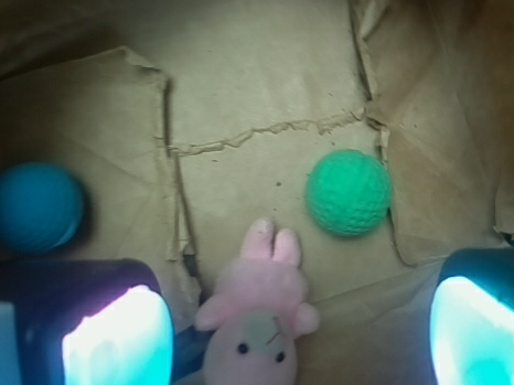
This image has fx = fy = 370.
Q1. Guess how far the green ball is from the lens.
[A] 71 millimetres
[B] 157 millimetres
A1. [B]

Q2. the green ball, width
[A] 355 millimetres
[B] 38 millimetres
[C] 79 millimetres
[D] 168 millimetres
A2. [B]

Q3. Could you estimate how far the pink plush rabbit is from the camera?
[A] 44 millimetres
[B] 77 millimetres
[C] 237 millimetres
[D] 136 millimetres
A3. [D]

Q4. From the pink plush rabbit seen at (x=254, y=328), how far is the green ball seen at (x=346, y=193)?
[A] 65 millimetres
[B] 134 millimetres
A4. [A]

